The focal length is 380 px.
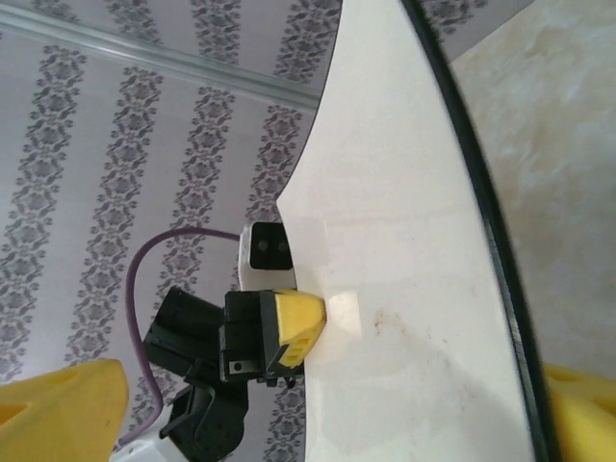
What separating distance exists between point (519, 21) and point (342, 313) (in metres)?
0.396

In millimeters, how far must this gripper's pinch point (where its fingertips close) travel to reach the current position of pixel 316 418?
164

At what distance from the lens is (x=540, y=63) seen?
0.359 meters

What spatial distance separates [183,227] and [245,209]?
123 mm

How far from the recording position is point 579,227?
283mm

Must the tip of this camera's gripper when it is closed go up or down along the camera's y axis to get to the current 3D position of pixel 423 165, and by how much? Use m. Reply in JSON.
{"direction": "up", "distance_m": 0.056}

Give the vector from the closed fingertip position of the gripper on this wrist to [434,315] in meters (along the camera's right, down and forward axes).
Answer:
(0.037, -0.011, 0.020)

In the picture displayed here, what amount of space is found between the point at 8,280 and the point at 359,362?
739 mm

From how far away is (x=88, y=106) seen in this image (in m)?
0.677

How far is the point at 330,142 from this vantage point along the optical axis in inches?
7.60

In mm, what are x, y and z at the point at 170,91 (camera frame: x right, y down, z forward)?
(-256, -267, 702)

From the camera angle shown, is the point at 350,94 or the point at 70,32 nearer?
the point at 350,94

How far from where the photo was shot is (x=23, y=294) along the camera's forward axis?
0.670 m

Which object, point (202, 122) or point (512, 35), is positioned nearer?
point (512, 35)

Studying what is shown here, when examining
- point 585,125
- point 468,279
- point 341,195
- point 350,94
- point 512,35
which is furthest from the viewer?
point 512,35

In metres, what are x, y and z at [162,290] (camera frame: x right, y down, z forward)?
(-0.277, 0.105, 0.718)

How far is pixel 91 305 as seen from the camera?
0.693m

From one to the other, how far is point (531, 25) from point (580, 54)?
3.62 inches

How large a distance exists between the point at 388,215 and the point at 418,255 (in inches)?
0.94

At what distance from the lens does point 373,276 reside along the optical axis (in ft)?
0.516

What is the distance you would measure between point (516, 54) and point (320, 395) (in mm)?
395

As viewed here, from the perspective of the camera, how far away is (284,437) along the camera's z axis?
77.0 centimetres

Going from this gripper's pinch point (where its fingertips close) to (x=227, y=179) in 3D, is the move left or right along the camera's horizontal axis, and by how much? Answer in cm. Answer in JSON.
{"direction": "left", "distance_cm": 15.6}

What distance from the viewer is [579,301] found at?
272mm

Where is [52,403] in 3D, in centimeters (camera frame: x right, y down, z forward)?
(-4.7, 3.1, 6.8)

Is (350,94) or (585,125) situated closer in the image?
(350,94)

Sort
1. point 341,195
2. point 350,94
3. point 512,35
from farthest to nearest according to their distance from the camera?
1. point 512,35
2. point 341,195
3. point 350,94
